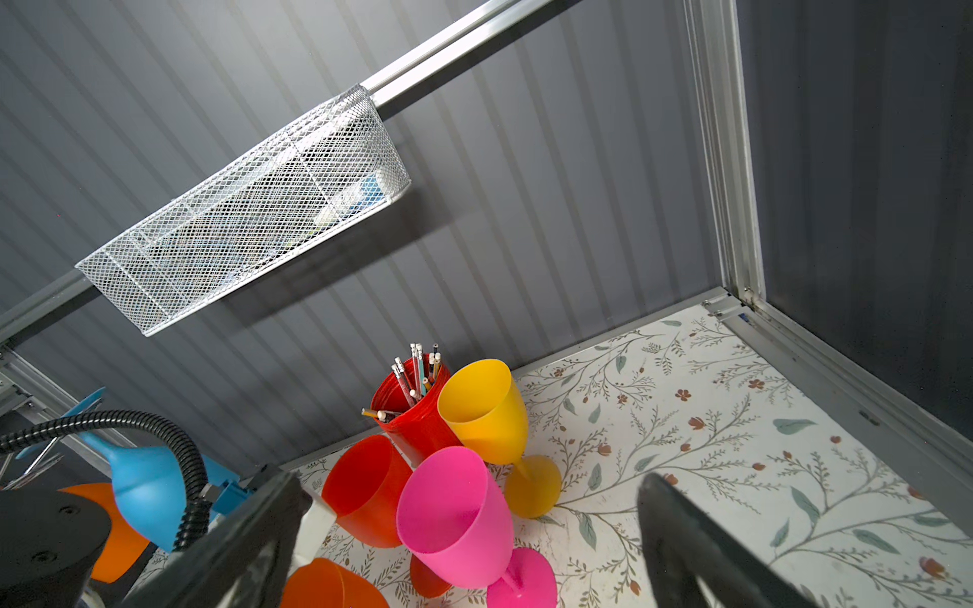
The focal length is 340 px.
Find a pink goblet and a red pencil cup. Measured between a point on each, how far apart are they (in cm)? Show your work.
Pink goblet: at (454, 522), depth ≈ 32.0 cm
Red pencil cup: at (420, 433), depth ≈ 41.1 cm
Difference across the image ≈ 6.2 cm
Depth difference = 41.1 - 32.0 = 9.1 cm
Straight-line distance = √(difference across the image² + depth difference²) = √(6.2² + 9.1²) = 11.0 cm
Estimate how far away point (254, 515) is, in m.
0.074
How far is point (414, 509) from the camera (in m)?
0.294
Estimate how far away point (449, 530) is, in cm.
31.5
